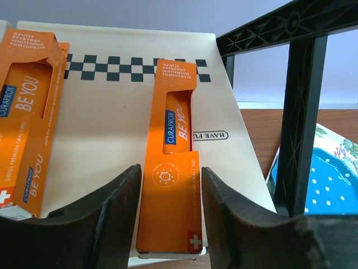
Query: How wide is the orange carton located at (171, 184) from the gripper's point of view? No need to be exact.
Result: approximately 0.03 m
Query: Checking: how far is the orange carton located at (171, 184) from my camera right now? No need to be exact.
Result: approximately 0.13 m
